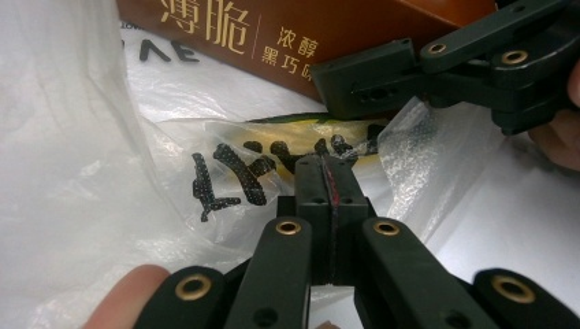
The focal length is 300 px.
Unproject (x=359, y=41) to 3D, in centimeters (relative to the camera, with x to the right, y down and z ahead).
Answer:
(2.5, -4.5, 10.8)

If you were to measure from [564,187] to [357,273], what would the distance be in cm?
15.9

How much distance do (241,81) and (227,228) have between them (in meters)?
0.073

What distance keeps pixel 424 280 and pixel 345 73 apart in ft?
0.258

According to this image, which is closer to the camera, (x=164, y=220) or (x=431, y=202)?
(x=164, y=220)

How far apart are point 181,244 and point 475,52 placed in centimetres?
10.1

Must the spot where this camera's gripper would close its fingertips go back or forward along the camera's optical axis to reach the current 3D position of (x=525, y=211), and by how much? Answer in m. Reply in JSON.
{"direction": "forward", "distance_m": 0.028}

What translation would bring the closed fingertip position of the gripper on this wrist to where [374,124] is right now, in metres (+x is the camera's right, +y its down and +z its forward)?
(0.023, -0.023, 0.003)

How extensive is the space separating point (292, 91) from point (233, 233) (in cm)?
7.7

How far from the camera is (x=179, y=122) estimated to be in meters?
0.105

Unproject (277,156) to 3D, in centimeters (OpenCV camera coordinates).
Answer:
(-0.5, -0.3, 9.9)

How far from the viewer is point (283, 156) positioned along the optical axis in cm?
10.0

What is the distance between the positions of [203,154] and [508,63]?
3.48 inches

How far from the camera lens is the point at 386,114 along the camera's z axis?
12.0 cm

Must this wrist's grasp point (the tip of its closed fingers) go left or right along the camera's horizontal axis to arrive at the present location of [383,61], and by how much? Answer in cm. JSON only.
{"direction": "right", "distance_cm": 2.2}

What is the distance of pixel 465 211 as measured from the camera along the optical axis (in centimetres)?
13.1

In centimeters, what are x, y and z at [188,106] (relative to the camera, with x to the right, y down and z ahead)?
(-4.1, -2.3, 11.8)

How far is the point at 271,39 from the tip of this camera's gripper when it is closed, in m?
0.060

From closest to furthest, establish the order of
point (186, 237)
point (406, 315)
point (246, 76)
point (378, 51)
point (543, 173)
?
1. point (406, 315)
2. point (186, 237)
3. point (378, 51)
4. point (246, 76)
5. point (543, 173)

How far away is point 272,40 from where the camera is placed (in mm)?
118

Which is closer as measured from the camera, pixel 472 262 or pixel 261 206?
pixel 261 206

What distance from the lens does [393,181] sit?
11.1cm

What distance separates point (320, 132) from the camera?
10.8 centimetres

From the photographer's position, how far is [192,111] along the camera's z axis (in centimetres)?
11.4

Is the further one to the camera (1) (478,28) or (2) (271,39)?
(2) (271,39)

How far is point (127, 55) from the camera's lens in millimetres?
118

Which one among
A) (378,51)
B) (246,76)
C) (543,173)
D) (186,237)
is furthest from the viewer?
(543,173)
